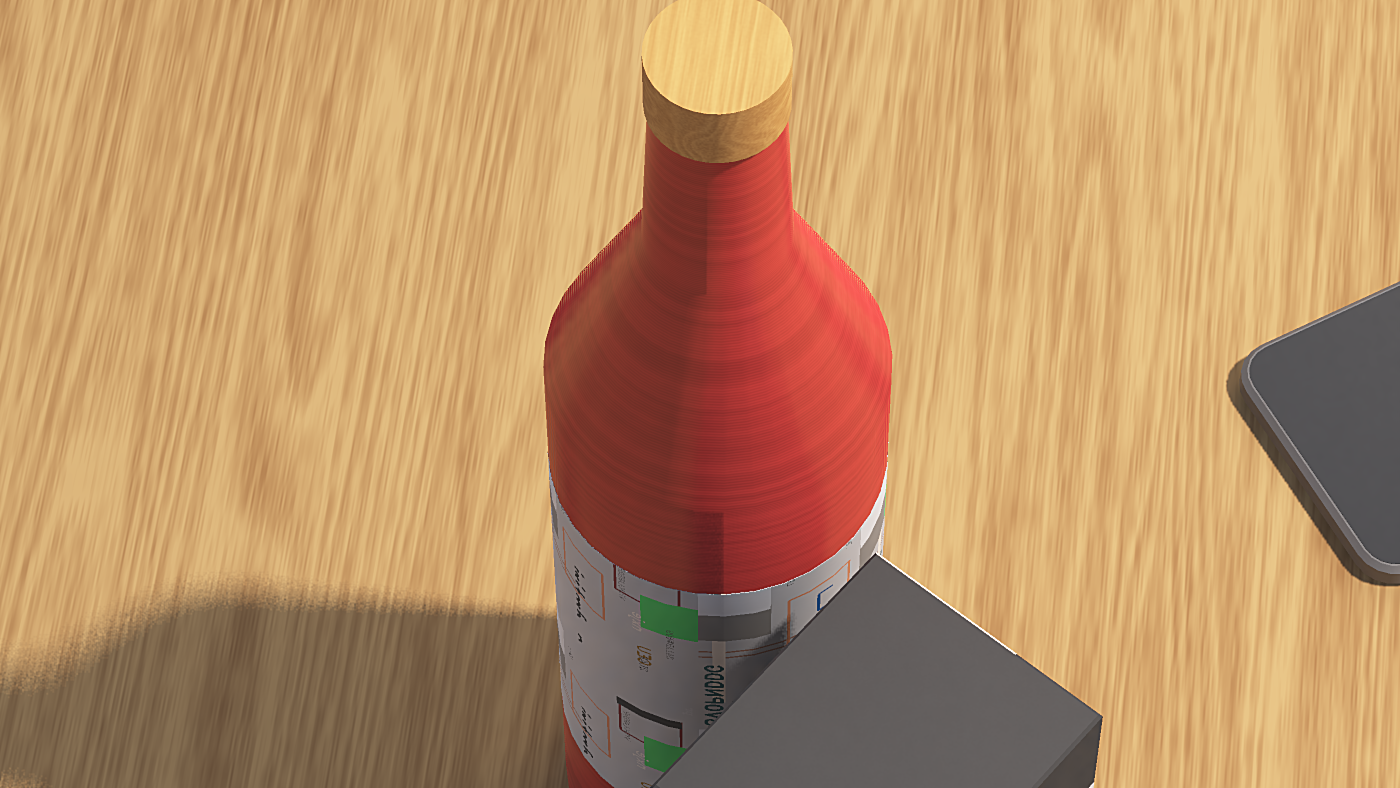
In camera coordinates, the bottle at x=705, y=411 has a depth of 107cm.
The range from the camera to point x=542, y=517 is 130cm.
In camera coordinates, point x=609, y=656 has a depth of 116cm.
